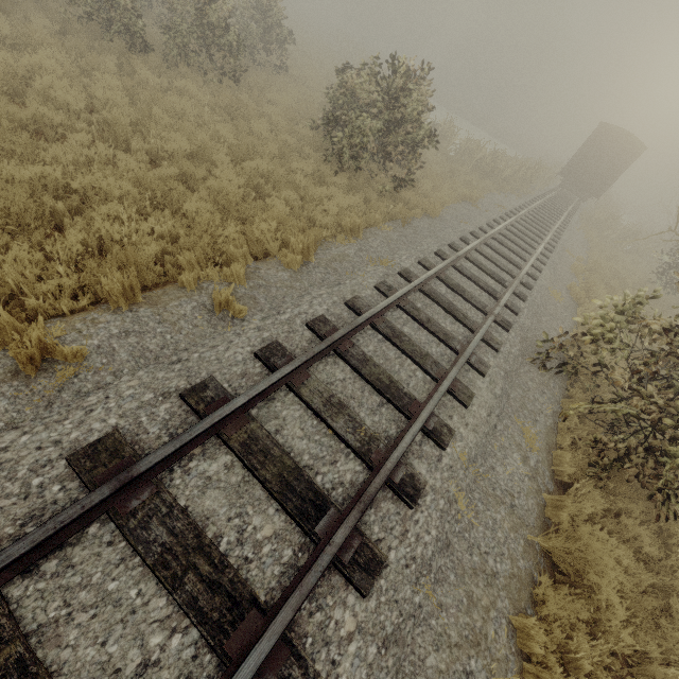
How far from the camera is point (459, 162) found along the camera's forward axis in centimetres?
1920

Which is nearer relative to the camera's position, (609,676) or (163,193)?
(609,676)

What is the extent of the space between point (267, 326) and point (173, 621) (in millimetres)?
3103

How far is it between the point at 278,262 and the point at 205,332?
224 centimetres

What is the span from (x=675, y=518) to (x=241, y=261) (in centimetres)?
749

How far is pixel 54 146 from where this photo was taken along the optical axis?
5.48m

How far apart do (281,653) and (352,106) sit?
12.9m

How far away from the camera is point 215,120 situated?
9938mm

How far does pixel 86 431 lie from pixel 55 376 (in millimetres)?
773

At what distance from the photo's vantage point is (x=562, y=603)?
3.61 metres

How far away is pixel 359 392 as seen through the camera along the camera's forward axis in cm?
442

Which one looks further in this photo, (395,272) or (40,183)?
(395,272)

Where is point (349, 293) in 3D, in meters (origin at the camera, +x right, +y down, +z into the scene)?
(0.17, -0.80, 5.87)

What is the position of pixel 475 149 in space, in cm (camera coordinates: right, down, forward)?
(781, -1090, 1944)

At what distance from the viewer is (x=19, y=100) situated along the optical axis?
22.6 feet

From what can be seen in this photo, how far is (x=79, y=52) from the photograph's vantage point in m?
8.97

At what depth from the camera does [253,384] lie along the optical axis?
386cm

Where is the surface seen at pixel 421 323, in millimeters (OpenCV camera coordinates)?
(1463, -293, 6039)

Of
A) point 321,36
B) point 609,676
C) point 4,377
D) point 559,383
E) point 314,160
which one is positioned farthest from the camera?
point 321,36

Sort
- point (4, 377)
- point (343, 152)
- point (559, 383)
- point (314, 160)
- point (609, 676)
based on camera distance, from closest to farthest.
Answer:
1. point (4, 377)
2. point (609, 676)
3. point (559, 383)
4. point (343, 152)
5. point (314, 160)

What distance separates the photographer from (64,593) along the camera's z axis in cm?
222
